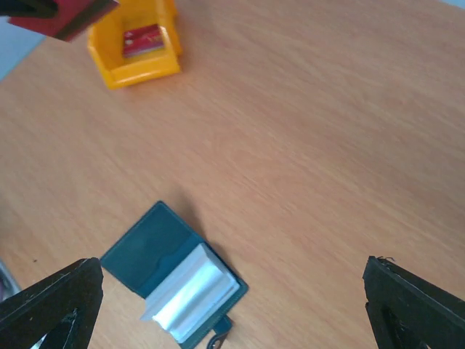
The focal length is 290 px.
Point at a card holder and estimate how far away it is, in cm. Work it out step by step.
Pixel: (146, 259)
Edge pixels: (127, 232), (227, 332)
Apparent size = √((227 - 127)² + (332 - 232)²) = 141 px
Real size ≈ 16.3 cm
Depth = focal length × real size / apparent size = 290 × 16.3 / 141 = 33.5 cm
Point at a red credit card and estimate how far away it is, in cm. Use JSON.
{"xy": [141, 40], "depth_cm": 49.4}
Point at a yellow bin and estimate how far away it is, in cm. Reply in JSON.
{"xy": [120, 72], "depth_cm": 43.3}
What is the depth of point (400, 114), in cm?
36.9
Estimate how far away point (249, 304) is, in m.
0.333
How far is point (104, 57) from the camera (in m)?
0.435
